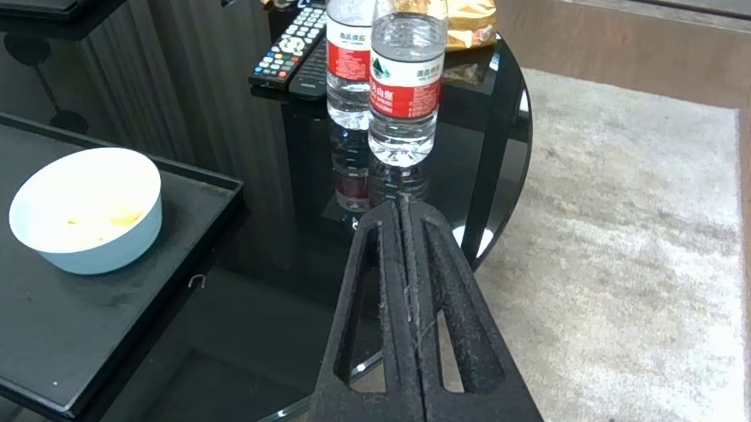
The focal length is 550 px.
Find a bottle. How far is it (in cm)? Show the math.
Location: (409, 13)
Edge pixels: (371, 46), (444, 50)
Span in the image = √((444 - 371)² + (50 - 46)²) = 73 px
Actual span ≈ 6.1 cm
Distance from the camera = focal length · actual span / span in the image = 550 · 6.1 / 73 = 46.0 cm
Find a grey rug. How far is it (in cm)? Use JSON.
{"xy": [611, 275], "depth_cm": 103.9}
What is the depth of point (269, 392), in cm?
38.8
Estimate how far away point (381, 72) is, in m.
0.476
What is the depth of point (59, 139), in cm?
56.2
